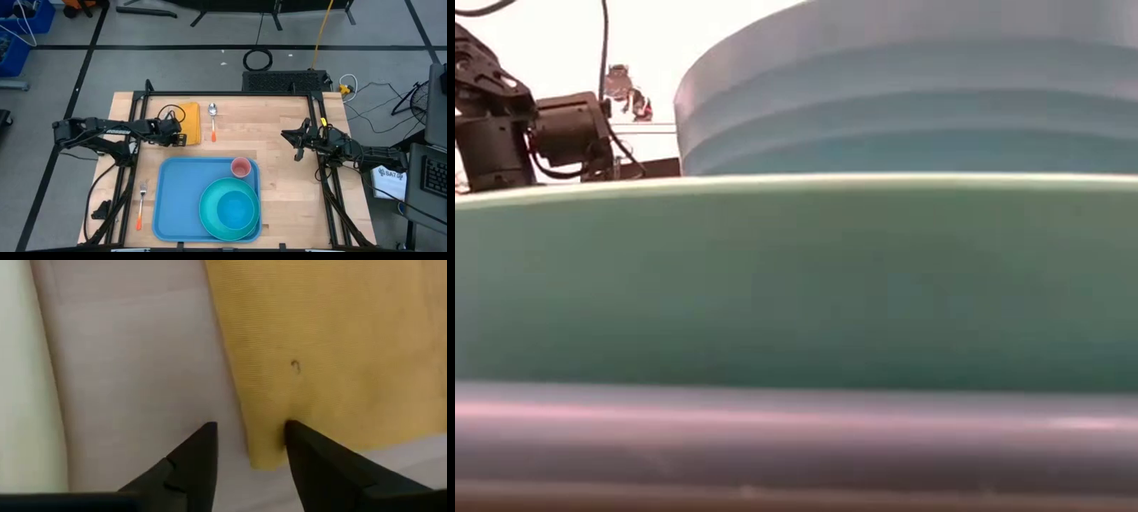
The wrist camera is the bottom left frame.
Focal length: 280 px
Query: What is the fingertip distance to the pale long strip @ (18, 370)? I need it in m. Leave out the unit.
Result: 0.081
